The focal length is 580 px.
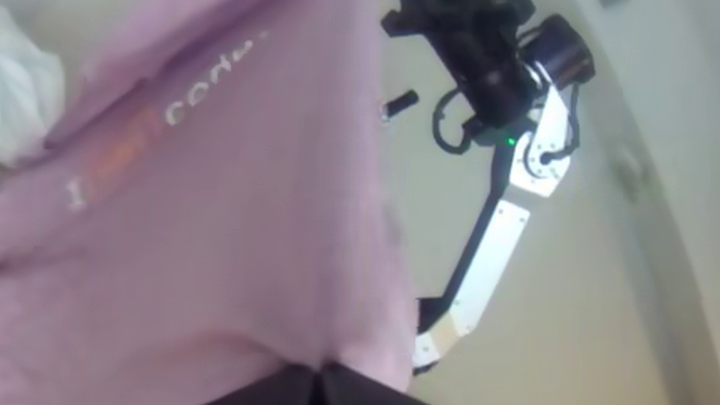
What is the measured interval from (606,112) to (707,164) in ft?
1.337

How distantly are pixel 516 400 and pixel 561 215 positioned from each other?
0.747 metres

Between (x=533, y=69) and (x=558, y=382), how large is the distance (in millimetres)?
1932

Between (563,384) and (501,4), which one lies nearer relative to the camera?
(501,4)

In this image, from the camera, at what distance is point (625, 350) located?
2.121 m

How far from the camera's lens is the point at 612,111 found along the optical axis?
1.854 metres

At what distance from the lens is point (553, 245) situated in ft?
6.881

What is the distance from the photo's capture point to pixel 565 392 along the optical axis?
83.96 inches

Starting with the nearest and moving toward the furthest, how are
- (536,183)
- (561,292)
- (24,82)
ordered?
1. (536,183)
2. (24,82)
3. (561,292)

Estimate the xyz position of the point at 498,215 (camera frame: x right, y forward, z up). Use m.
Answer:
(0.135, 0.555, -0.012)

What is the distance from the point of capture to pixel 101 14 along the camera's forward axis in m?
1.290

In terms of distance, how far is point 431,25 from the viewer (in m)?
0.480

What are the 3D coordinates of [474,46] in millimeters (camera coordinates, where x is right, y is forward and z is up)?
(102, 488, 137)

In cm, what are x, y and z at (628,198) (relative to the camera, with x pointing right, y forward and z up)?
(100.9, 200.3, 2.3)

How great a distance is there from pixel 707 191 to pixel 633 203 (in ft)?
1.006

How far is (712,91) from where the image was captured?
1.726 meters

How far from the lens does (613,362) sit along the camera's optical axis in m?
2.125

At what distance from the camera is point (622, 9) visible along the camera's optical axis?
67.74 inches

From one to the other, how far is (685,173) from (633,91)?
0.333 metres

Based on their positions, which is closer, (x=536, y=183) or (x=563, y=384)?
(x=536, y=183)

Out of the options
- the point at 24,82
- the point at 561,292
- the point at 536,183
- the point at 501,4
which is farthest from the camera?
the point at 561,292

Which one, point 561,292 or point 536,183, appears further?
point 561,292

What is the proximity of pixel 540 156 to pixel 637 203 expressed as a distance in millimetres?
1660
